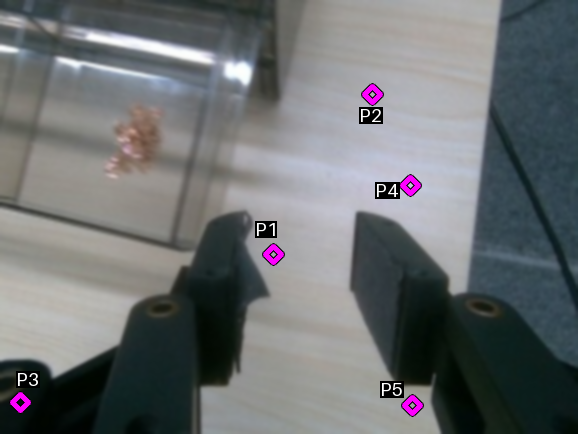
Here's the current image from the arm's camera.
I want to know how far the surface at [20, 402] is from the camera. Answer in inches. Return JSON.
{"answer_in": 2.0}
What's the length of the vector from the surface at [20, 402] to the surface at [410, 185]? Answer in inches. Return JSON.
{"answer_in": 7.2}
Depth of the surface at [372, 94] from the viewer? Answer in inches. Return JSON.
{"answer_in": 8.1}
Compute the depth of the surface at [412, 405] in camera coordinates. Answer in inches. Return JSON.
{"answer_in": 7.5}
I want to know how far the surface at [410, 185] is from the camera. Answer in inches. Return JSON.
{"answer_in": 7.8}
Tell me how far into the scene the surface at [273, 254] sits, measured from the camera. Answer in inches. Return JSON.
{"answer_in": 7.8}
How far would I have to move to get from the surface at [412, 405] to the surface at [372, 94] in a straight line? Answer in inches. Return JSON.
{"answer_in": 6.1}
